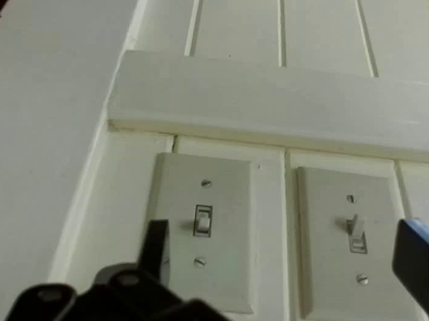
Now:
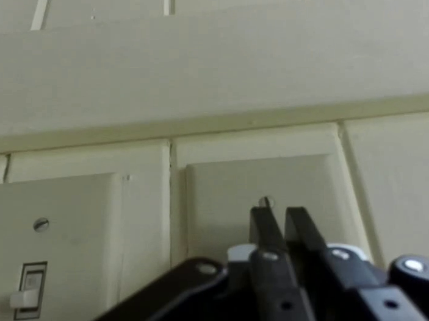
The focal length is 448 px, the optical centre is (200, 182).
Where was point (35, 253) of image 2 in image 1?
[203, 200]
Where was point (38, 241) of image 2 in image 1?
[204, 193]
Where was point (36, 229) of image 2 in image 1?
[203, 185]
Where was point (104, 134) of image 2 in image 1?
[247, 136]
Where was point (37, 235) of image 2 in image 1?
[203, 189]
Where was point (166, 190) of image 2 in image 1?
[284, 180]
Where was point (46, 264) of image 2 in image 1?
[211, 207]
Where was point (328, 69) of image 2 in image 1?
[395, 126]
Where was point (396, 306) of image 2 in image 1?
on the gripper
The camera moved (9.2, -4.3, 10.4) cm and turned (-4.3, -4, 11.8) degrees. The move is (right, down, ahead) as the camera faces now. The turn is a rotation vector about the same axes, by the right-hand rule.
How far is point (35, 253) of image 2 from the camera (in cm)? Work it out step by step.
In image 1: (203, 200)
Lens distortion: small
Corrected for the turn = (203, 200) rotated by (4.3, 4, -11.8) degrees = (234, 162)
Parallax in x = 234 - 35 = 199 px
Pixels from centre = 234 - 200 = 34 px
Depth = (focal length * move right - pixels from centre * move ahead) / parallax = (448 * 9.2 - 34 * 10.4) / 199 = (4121.6 - 353.6) / 199 = 3768 / 199 = 18.9 cm
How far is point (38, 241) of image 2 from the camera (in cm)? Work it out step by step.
In image 1: (204, 193)
Lens distortion: small
Corrected for the turn = (204, 193) rotated by (4.3, 4, -11.8) degrees = (234, 155)
Parallax in x = 234 - 38 = 196 px
Pixels from centre = 234 - 200 = 34 px
Depth = (focal length * move right - pixels from centre * move ahead) / parallax = (448 * 9.2 - 34 * 10.4) / 196 = (4121.6 - 353.6) / 196 = 3768 / 196 = 19.2 cm
